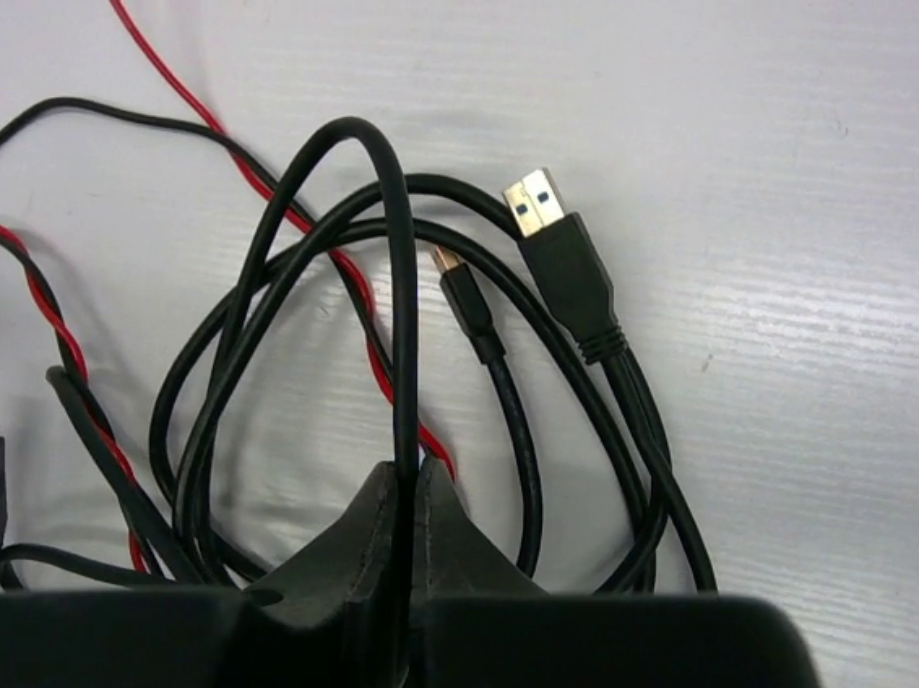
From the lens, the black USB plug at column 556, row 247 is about 6.1 inches away.
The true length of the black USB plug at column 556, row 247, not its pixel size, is 2.0 inches.
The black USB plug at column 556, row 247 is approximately 0.6 inches in width.
